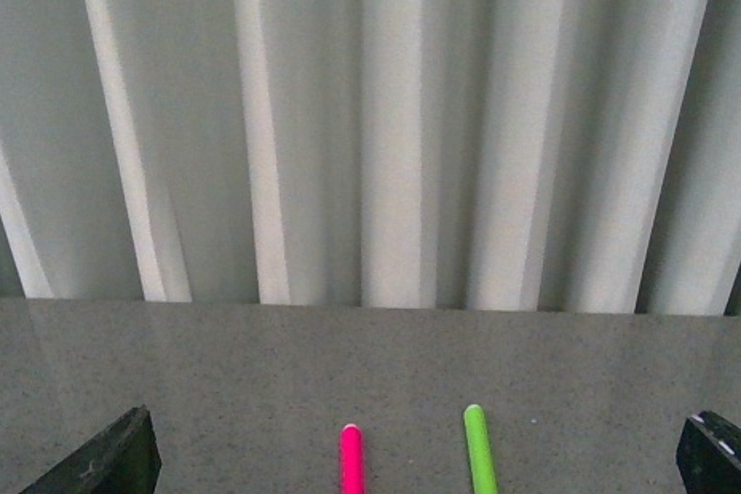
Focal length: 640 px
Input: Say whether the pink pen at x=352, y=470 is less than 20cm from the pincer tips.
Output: No
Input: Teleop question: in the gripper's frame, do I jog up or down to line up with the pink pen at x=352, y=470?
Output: Down
